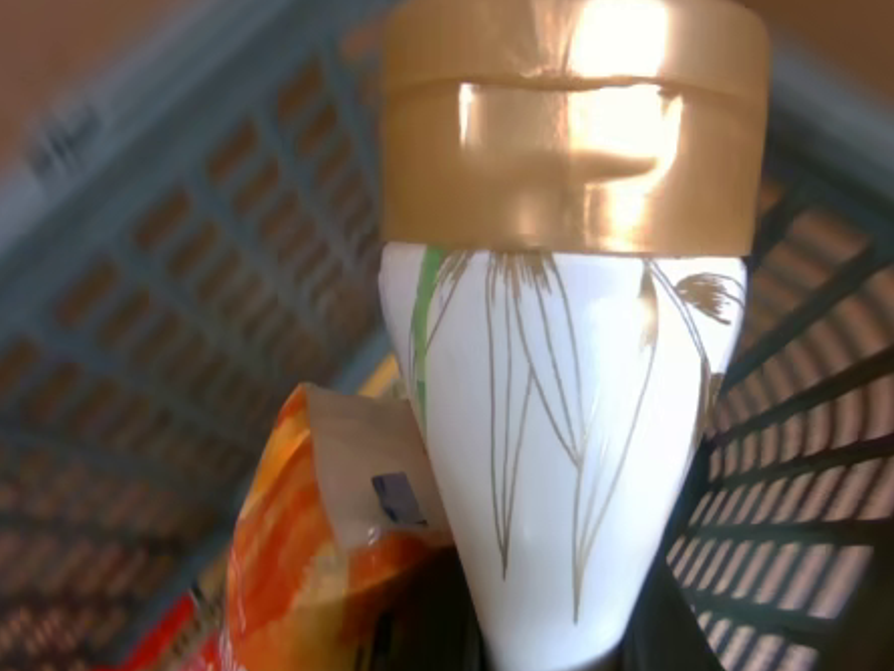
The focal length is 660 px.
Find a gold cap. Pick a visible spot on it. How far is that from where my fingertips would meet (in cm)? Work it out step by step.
Where the fingertips would meet: pixel (532, 572), depth ≈ 9.5 cm
Gold cap: pixel (578, 85), depth ≈ 6.4 cm
Forward = object depth − fingertip depth = 6.4 − 9.5 = -3.1 cm
Right of the fingertips ≈ 0.5 cm
Down from the fingertips ≈ -5.9 cm
Distance = √(forward² + right² + down²) = √((-3.1)² + 0.5² + (-5.9)²) = 6.7 cm
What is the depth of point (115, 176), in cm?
21.0
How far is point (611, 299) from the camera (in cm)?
6.5
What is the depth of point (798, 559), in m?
0.235
